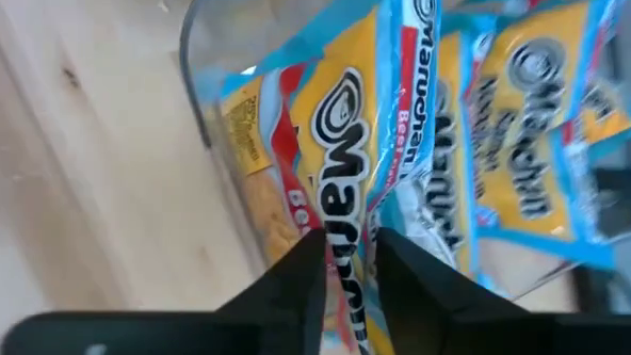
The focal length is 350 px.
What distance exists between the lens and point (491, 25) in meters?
0.14

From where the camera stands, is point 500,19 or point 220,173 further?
point 220,173

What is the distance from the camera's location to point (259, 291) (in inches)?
2.56

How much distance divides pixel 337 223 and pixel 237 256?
0.478 feet

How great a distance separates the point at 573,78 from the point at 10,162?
0.933ft

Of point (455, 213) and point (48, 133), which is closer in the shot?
point (455, 213)

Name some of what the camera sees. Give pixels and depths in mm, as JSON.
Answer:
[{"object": "light blue Maruchan packets", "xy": [379, 150], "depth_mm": 91}]

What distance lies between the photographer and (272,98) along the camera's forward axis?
10.9cm

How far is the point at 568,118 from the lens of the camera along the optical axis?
15.9 cm

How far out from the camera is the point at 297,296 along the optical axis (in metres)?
0.06

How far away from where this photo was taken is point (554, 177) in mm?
166

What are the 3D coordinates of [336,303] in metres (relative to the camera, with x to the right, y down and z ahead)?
(0.006, 0.039, 0.105)

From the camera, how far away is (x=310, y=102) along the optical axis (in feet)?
0.32

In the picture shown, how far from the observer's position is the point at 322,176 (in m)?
0.10

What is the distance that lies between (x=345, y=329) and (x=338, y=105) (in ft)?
0.23

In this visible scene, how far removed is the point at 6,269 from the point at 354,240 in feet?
0.67

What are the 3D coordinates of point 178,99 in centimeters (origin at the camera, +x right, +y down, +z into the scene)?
(-8.1, -4.6, 20.5)

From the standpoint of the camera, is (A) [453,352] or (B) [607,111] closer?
(A) [453,352]
